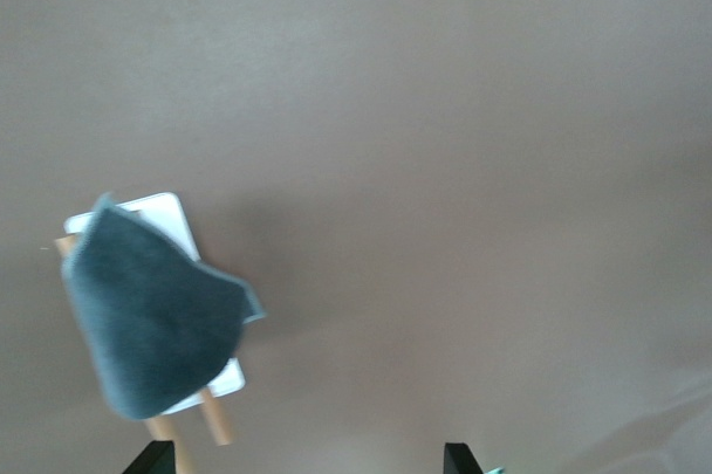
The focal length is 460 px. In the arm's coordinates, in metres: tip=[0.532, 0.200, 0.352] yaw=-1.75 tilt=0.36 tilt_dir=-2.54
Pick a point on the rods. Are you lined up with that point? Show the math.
Rods: at (218, 419)
Spot straight below the gripper: (245, 230)
Error right in the image ≈ -0.047 m
Error up in the image ≈ -0.160 m
Image right, in the arm's axes = (cos(yaw), sin(yaw)) = (cos(-1.75), sin(-1.75)) = (-0.178, -0.984)
Image up, in the arm's axes = (-sin(yaw), cos(yaw)) = (0.984, -0.178)
Move = error right * image right + error up * image up = -0.047 * (-0.178, -0.984) + (-0.160) * (0.984, -0.178) = (-0.149, 0.075) m
New position = tip + move = (0.532, 0.200) + (-0.149, 0.075) = (0.383, 0.275) m
Length of the move = sqrt((-0.149)^2 + 0.075^2) = 0.167 m
Lined up (within 0.02 m)? 0.167 >= 0.02, so no
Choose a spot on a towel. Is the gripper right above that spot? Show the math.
Towel: at (151, 325)
Spot straight below the gripper: (245, 230)
Error right in the image ≈ -0.087 m
Error up in the image ≈ -0.042 m
Image right, in the arm's axes = (cos(yaw), sin(yaw)) = (cos(-1.75), sin(-1.75)) = (-0.178, -0.984)
Image up, in the arm's axes = (-sin(yaw), cos(yaw)) = (0.984, -0.178)
Move = error right * image right + error up * image up = -0.087 * (-0.178, -0.984) + (-0.042) * (0.984, -0.178) = (-0.026, 0.093) m
New position = tip + move = (0.532, 0.200) + (-0.026, 0.093) = (0.506, 0.293) m
Length of the move = sqrt((-0.026)^2 + 0.093^2) = 0.097 m
Lined up (within 0.02 m)? 0.097 >= 0.02, so no
